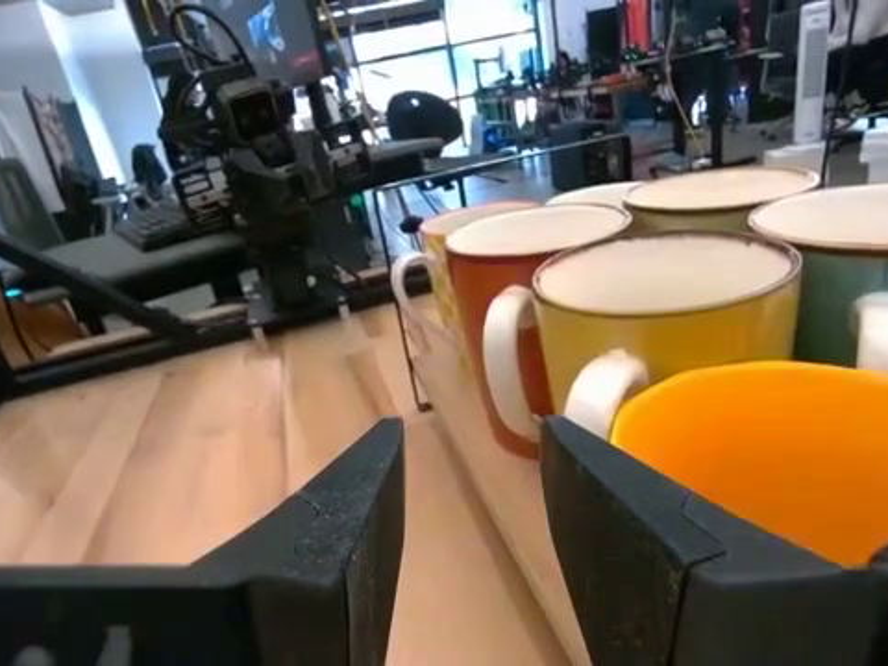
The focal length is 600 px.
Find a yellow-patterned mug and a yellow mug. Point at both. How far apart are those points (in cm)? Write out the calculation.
Yellow-patterned mug: pixel (409, 259), depth ≈ 40.8 cm
Yellow mug: pixel (663, 304), depth ≈ 19.9 cm
Gap across the image ≈ 9.8 cm
Depth gap = 40.8 − 19.9 = 20.9 cm
Straight-line distance = √(gap across the image² + depth gap²) = √(9.8² + 20.9²) = 23.1 cm
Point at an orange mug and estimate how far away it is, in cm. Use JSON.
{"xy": [504, 246], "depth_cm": 29.1}
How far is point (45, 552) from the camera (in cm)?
41.0
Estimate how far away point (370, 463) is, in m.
0.085
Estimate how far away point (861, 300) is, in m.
0.206
